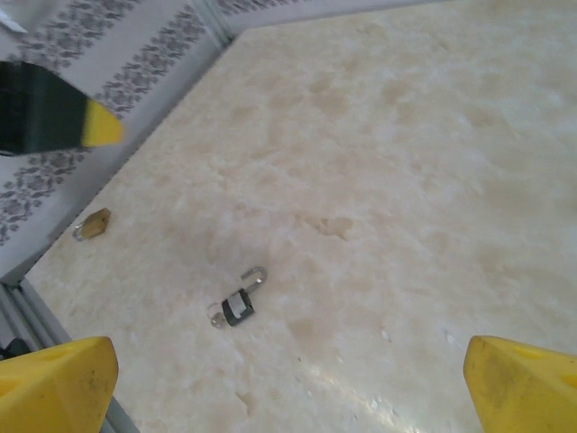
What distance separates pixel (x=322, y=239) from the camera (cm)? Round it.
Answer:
The camera is 38 centimetres from pixel (x=322, y=239).
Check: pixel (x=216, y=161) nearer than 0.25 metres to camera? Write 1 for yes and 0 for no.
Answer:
0
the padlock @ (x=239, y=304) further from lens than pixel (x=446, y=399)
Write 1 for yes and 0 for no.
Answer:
1
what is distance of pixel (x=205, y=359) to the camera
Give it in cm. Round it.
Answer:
It's 36 centimetres away.
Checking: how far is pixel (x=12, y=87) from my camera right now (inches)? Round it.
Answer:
9 inches.
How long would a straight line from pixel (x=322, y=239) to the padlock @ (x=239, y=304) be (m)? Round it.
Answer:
About 0.11 metres apart.
